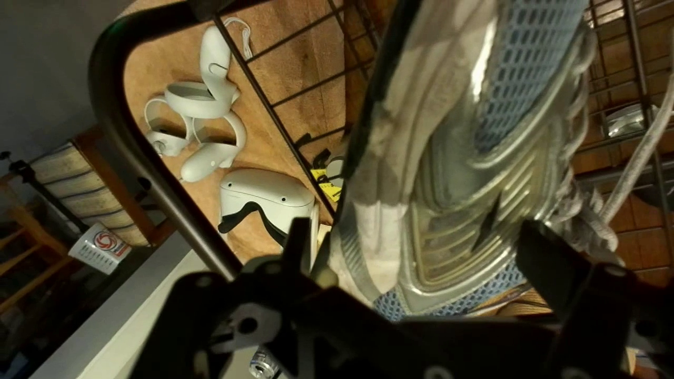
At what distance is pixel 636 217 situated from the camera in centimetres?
52.3

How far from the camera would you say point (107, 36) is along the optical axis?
176 mm

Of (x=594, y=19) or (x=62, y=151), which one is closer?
(x=594, y=19)

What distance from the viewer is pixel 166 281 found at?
1.700 meters

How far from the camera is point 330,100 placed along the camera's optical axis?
563 millimetres

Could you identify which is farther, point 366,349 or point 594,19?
point 594,19

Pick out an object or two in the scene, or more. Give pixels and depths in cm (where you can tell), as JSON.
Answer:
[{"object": "laces", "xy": [576, 210]}, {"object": "pale midsole", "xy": [376, 236], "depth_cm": 16.4}, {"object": "loose lace", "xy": [637, 160]}]

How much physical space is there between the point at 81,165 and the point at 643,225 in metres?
1.683

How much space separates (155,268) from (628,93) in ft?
6.103

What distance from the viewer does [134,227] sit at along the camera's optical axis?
157.2cm

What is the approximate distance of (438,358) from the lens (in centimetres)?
7.3

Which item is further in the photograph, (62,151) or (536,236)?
(62,151)

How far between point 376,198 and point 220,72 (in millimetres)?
508

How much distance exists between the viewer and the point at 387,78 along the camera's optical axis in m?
0.117

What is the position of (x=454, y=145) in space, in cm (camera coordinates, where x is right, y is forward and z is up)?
(3.9, 13.0, 1.5)

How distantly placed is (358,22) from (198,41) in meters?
0.249

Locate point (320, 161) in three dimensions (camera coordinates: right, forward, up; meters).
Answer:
(-0.032, 0.635, 0.048)

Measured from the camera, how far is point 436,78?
0.368ft
